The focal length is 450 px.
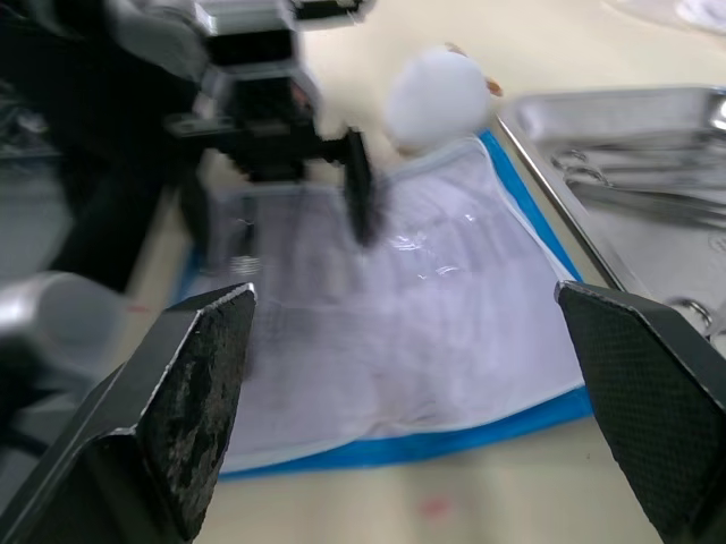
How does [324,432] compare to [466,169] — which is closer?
[324,432]

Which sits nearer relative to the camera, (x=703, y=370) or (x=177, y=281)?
(x=703, y=370)

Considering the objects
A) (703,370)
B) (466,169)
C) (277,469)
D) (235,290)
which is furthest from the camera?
(466,169)

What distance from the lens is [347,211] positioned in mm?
256

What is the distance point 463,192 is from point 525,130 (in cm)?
11.2

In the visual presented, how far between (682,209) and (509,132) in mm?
121

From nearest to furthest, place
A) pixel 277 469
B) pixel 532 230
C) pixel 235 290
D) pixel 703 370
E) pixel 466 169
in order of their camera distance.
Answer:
pixel 703 370 < pixel 235 290 < pixel 277 469 < pixel 532 230 < pixel 466 169

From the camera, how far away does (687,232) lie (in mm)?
262

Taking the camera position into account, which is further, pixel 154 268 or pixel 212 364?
pixel 154 268

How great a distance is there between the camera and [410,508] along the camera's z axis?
154 millimetres

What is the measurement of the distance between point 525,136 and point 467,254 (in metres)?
0.14

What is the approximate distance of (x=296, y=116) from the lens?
0.776 ft

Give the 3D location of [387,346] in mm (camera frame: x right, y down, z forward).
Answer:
(11, 34, 195)

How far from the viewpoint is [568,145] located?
0.33 m

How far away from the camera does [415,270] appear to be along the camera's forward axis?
223 mm

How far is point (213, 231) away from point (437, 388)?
0.14 m

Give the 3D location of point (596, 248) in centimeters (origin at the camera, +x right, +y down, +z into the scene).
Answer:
(12.7, -1.1, 24.1)

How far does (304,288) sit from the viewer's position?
22.2 cm

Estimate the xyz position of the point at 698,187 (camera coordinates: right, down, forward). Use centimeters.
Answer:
(22.6, -5.5, 29.6)

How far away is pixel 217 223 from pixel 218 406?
19.3 centimetres

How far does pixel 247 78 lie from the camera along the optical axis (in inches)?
8.70

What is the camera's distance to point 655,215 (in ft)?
0.89

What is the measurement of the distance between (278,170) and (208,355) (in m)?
0.22
